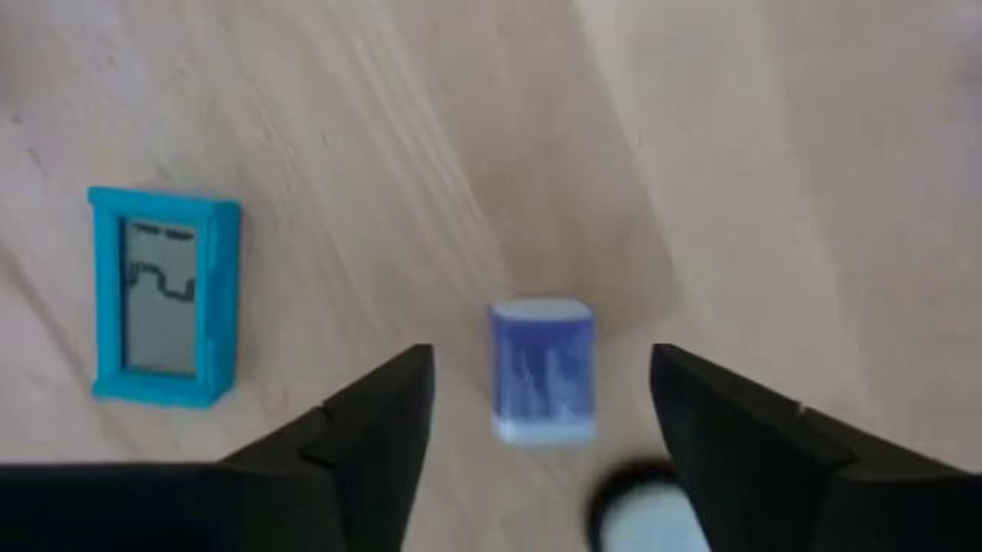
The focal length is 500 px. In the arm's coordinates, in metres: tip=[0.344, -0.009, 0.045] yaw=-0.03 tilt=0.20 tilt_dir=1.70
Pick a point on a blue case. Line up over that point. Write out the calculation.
Blue case: pixel (543, 327)
Spot straight below the gripper: (535, 337)
Error right in the picture ~ 0.002 m
Error up in the picture ~ 0.002 m
Picture right, in the arm's axes = (cos(yaw), sin(yaw)) = (cos(-0.03), sin(-0.03)) = (1.000, -0.030)
Picture up, in the arm's axes = (-sin(yaw), cos(yaw)) = (0.030, 1.000)
Move = error right * picture right + error up * picture up = 0.002 * (1.000, -0.030) + 0.002 * (0.030, 1.000) = (0.002, 0.002) m
Target = tip + move = (0.344, -0.009) + (0.002, 0.002) = (0.346, -0.007) m
Length of the move = sqrt(0.002**2 + 0.002**2) = 0.003 m
Lined up before moving (within 0.02 m)? 0.003 < 0.02, so yes
